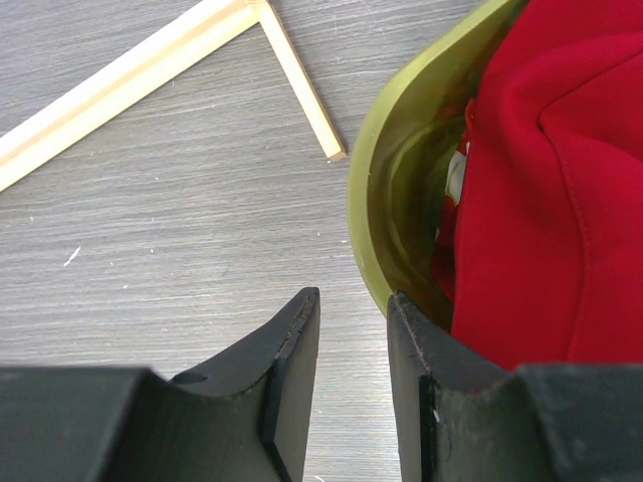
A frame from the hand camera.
[request] Which direction, right or left, would a robot push the olive-green bin near (398, 206) to get it to the dark red cloth near (623, 223)?
(A) right
(B) left
[reply] (A) right
[request] Taking the olive-green bin near (398, 206) as the reference, is the dark red cloth near (623, 223) farther or closer from the camera's point of view?
(A) closer
(B) farther
[reply] (A) closer
